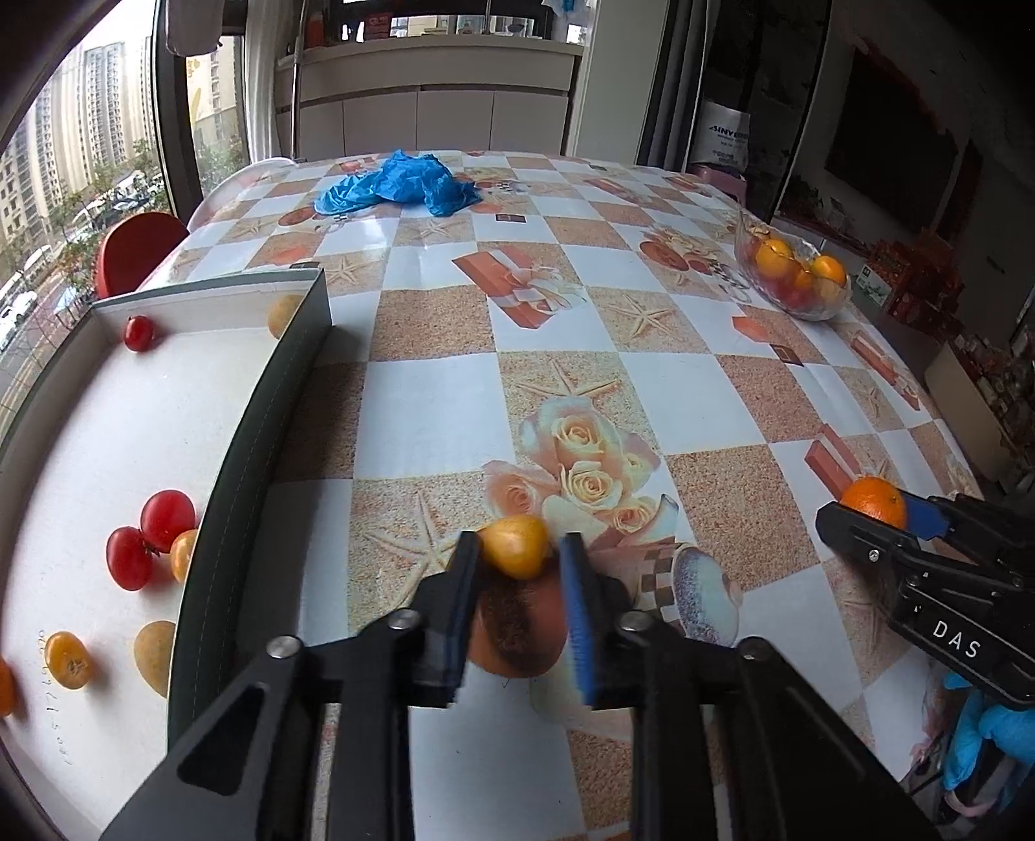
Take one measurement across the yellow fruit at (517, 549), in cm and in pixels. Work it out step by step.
Physical size ≈ 2.0 cm
Opposite edges: (510, 516), (524, 579)
Size in the image = √((524 − 510)² + (579 − 516)²) = 65 px
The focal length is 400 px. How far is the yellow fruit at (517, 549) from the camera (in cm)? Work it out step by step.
Distance from the camera = focal length × physical size / size in the image = 400 × 2.0 / 65 = 12.3 cm
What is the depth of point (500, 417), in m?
0.166
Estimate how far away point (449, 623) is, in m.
0.080
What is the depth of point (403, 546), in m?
0.127
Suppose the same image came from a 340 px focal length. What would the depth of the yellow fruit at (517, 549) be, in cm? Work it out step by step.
Distance from the camera = focal length × physical size / size in the image = 340 × 2.0 / 65 = 10.5 cm
